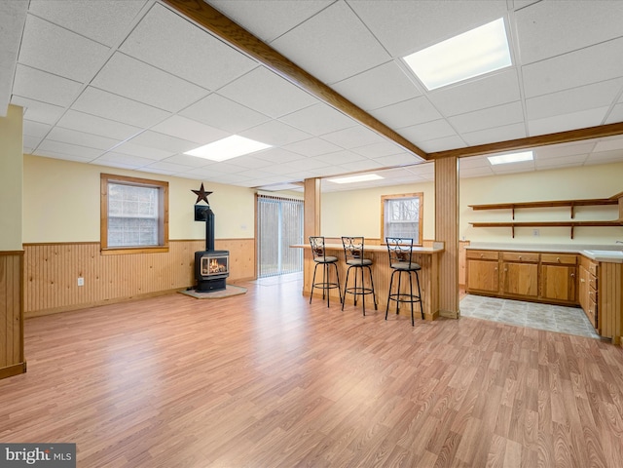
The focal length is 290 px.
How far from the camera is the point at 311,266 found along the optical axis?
18.1 feet

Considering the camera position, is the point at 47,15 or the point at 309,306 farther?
the point at 309,306

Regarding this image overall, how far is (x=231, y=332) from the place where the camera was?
356cm

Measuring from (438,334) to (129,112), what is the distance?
4081 millimetres

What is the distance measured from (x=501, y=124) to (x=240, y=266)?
586 centimetres

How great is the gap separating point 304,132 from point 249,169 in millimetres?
2110

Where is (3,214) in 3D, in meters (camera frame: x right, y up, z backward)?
(-2.65, 0.17, -2.48)

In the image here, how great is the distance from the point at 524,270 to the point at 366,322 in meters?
3.18

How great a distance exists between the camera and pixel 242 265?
716 centimetres

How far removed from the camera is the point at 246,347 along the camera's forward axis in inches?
122

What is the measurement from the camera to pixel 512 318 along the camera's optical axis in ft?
13.6

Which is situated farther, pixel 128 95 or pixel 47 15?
pixel 128 95

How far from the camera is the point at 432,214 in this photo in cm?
669

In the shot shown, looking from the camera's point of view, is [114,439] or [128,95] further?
[128,95]

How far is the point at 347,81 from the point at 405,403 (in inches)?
96.9

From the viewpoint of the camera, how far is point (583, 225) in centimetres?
500

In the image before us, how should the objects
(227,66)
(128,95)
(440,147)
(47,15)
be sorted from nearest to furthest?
(47,15) → (227,66) → (128,95) → (440,147)

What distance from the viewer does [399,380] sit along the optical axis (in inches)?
94.7

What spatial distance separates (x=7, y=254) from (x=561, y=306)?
719 cm

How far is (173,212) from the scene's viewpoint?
19.2ft

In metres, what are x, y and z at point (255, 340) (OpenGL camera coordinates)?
(-0.64, -1.22, -3.31)

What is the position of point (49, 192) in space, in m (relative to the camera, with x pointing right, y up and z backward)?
(-4.01, 0.63, -4.41)

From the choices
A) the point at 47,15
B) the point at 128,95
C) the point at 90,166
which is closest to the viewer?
the point at 47,15
